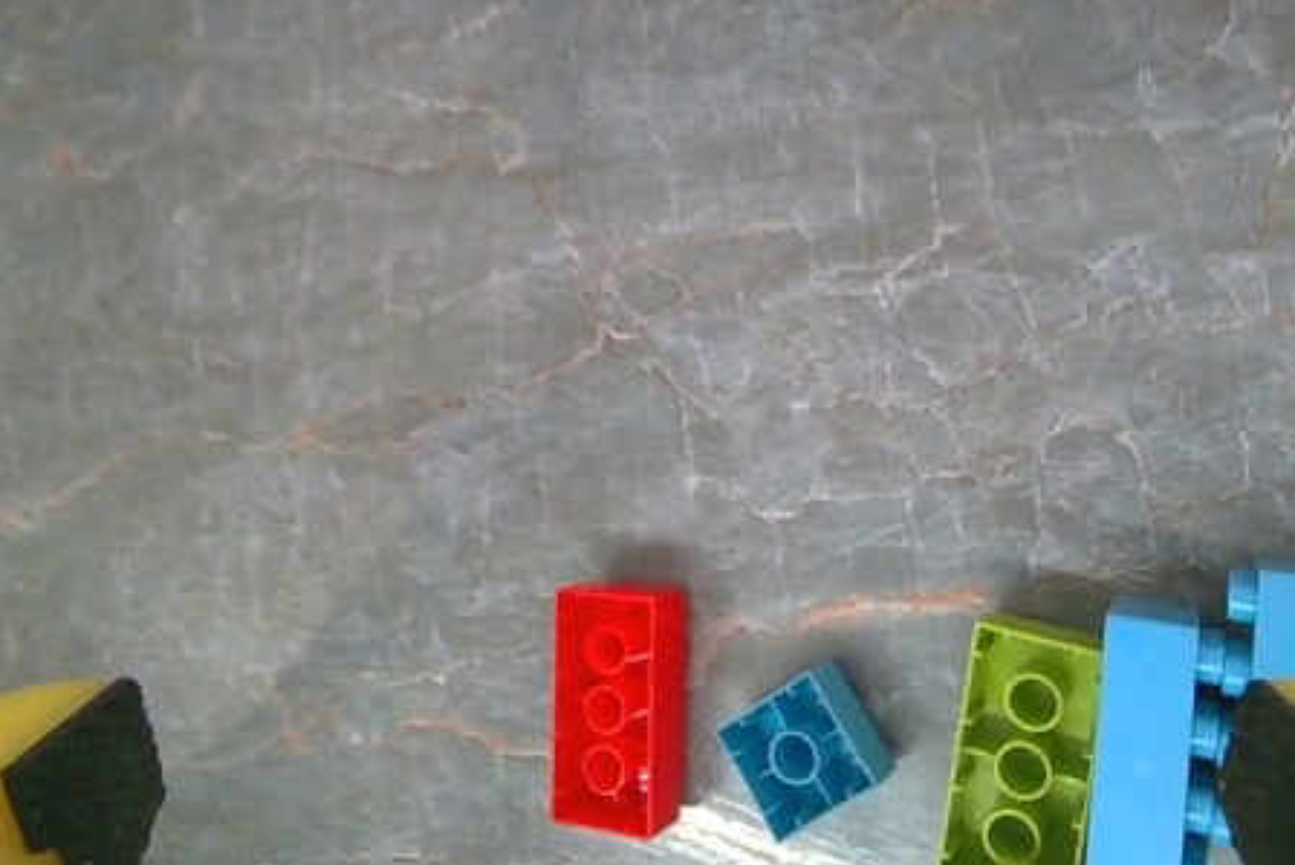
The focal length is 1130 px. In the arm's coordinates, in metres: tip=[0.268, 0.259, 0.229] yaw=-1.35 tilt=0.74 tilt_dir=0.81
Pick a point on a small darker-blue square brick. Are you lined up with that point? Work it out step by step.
Small darker-blue square brick: at (802, 747)
Spot straight below the gripper: (1071, 556)
Gap right in the image: about -0.066 m
Gap up in the image: about -0.050 m
Image right, in the arm's axes = (cos(yaw), sin(yaw)) = (cos(-1.35), sin(-1.35)) = (0.219, -0.976)
Image up, in the arm's axes = (-sin(yaw), cos(yaw)) = (0.976, 0.219)
Move = gap right * image right + gap up * image up = -0.066 * (0.219, -0.976) + (-0.050) * (0.976, 0.219) = (-0.063, 0.053) m
New position = tip + move = (0.268, 0.259) + (-0.063, 0.053) = (0.205, 0.312) m
Length of the move = sqrt((-0.063)^2 + 0.053^2) = 0.082 m
Lined up (within 0.02 m)? 0.082 >= 0.02, so no
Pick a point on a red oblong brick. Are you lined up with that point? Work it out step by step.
Red oblong brick: at (617, 707)
Spot straight below the gripper: (1071, 556)
Gap right in the image: about -0.121 m
Gap up in the image: about -0.045 m
Image right, in the arm's axes = (cos(yaw), sin(yaw)) = (cos(-1.35), sin(-1.35)) = (0.219, -0.976)
Image up, in the arm's axes = (-sin(yaw), cos(yaw)) = (0.976, 0.219)
Move = gap right * image right + gap up * image up = -0.121 * (0.219, -0.976) + (-0.045) * (0.976, 0.219) = (-0.070, 0.108) m
New position = tip + move = (0.268, 0.259) + (-0.070, 0.108) = (0.198, 0.367) m
Length of the move = sqrt((-0.070)^2 + 0.108^2) = 0.129 m
Lined up (within 0.02 m)? 0.129 >= 0.02, so no
